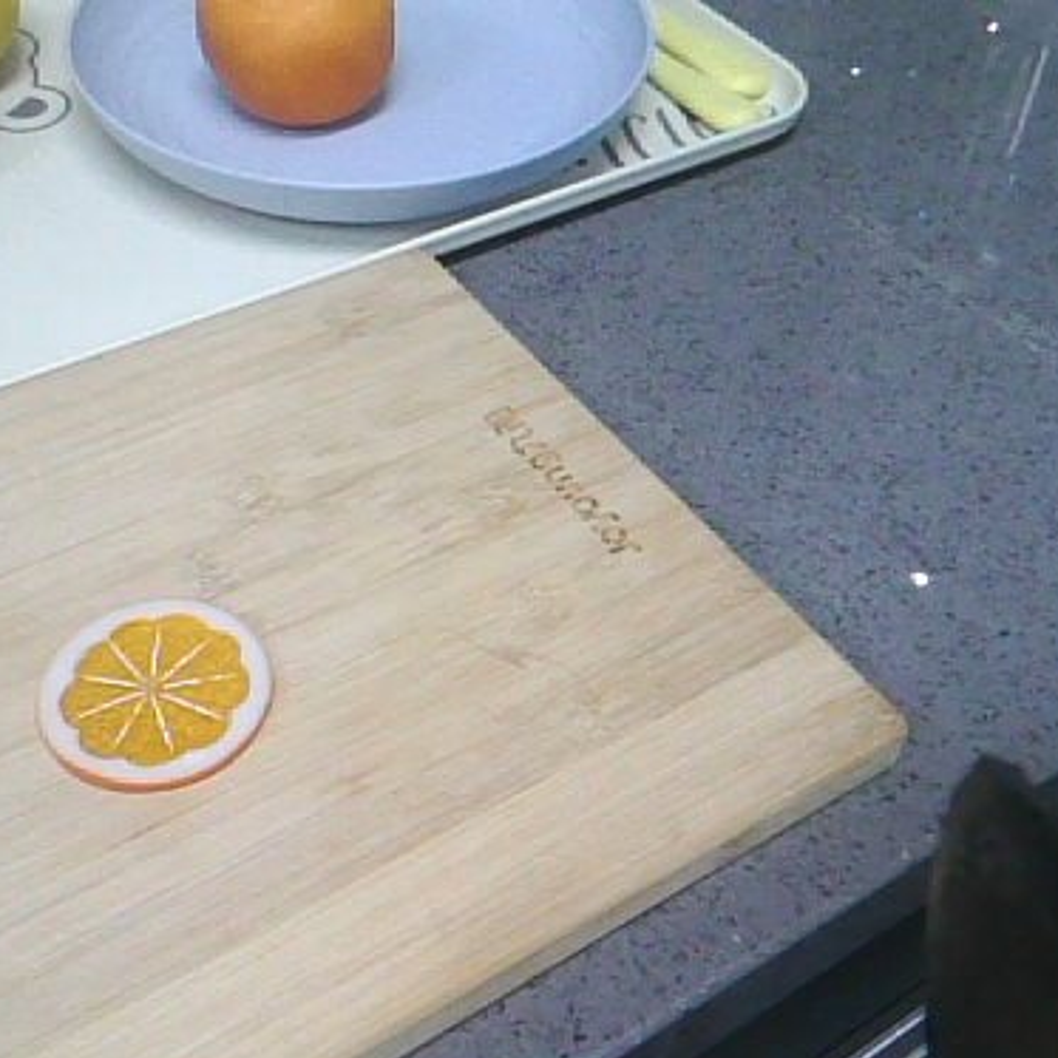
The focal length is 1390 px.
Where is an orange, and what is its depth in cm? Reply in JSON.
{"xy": [304, 63], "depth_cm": 50.1}
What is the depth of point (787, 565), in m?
0.400
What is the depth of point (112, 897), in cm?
31.6
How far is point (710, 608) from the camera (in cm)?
37.0
